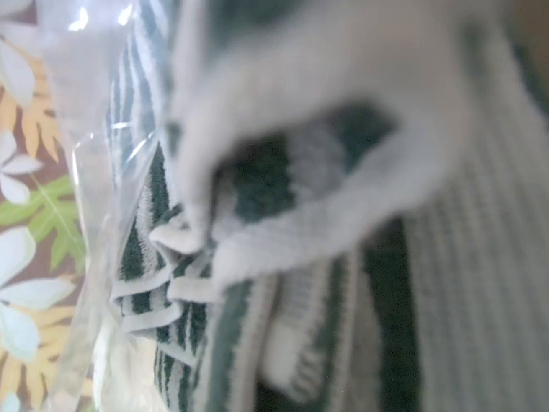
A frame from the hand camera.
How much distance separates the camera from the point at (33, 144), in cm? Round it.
Approx. 53cm
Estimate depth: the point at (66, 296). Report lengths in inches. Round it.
Approx. 22in
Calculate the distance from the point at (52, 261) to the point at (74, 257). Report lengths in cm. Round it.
Approx. 4cm
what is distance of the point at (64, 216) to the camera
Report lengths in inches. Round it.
Approx. 22in
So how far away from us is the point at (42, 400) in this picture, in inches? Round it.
Approx. 20in
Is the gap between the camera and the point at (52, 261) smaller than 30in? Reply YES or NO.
YES
